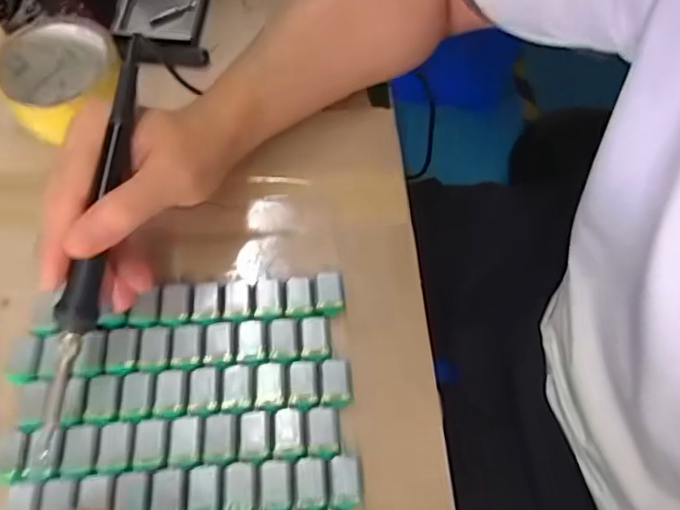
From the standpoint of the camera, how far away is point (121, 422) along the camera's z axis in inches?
12.37

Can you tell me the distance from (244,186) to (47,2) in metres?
0.26

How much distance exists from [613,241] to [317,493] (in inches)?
9.55

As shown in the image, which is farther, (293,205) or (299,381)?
(293,205)

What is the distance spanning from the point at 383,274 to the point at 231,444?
0.15 m

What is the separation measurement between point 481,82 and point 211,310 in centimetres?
128.3

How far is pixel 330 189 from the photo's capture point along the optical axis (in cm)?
40.4

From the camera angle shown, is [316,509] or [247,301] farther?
[247,301]

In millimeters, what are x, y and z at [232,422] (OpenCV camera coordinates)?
(-62, 96, 316)

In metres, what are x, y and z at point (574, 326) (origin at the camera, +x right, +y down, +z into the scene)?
(0.177, 0.053, 0.410)

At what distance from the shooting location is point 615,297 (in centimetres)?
35.8

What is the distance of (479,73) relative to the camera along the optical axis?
1406mm

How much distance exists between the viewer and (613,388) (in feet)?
1.24

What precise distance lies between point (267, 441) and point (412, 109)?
18.00 inches

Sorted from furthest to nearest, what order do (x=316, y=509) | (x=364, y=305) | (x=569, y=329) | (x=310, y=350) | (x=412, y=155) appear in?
(x=412, y=155), (x=569, y=329), (x=364, y=305), (x=310, y=350), (x=316, y=509)

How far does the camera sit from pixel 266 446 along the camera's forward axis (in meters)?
0.31

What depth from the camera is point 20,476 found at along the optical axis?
29.9cm

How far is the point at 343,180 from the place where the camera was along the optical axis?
16.14 inches

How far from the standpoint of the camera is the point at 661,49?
284 mm

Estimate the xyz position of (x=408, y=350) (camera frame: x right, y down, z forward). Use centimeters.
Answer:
(4.5, 6.3, 35.9)

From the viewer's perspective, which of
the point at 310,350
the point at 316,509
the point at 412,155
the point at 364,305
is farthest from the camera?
the point at 412,155

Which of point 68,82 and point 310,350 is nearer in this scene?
point 310,350

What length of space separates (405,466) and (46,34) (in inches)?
15.45
